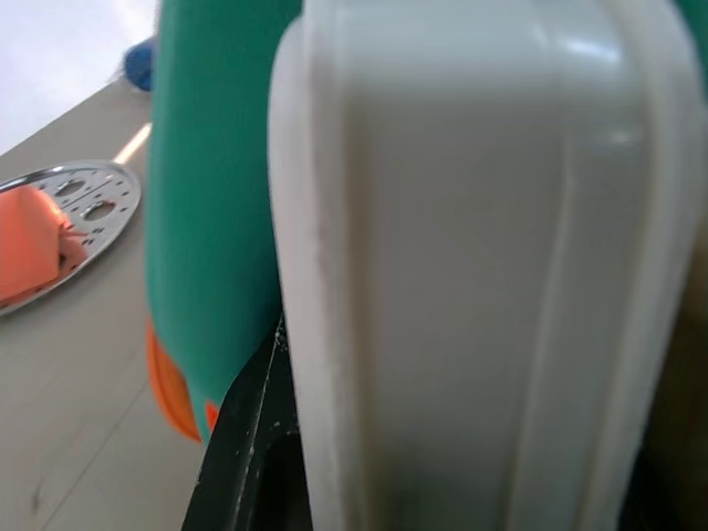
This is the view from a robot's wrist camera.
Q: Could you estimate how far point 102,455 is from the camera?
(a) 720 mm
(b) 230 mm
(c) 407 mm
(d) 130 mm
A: (b) 230 mm
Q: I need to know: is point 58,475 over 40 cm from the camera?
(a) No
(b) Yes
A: (a) No
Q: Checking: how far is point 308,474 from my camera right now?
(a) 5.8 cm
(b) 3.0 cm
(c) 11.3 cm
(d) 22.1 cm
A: (a) 5.8 cm
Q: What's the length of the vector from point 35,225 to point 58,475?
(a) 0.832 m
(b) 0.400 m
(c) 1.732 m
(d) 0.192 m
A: (d) 0.192 m
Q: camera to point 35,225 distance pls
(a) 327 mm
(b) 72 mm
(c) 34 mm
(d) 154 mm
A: (a) 327 mm
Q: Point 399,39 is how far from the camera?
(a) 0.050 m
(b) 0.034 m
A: (a) 0.050 m
